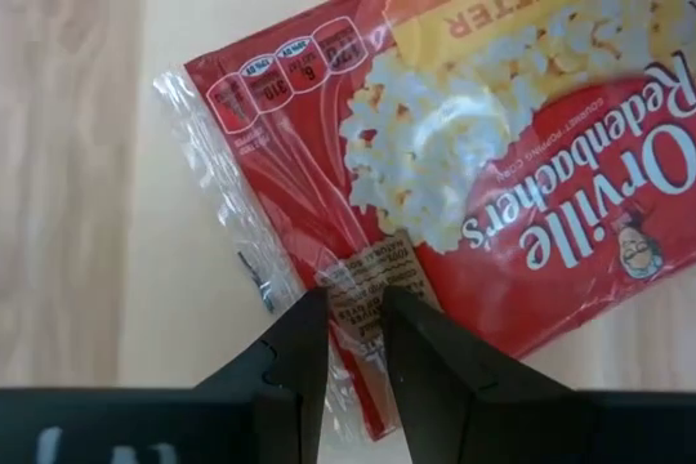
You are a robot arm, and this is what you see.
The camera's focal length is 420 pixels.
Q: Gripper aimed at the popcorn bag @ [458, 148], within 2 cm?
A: no
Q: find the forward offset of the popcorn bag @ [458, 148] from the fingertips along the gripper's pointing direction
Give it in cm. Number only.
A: 1.4
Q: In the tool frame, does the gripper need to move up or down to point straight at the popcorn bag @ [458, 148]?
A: up
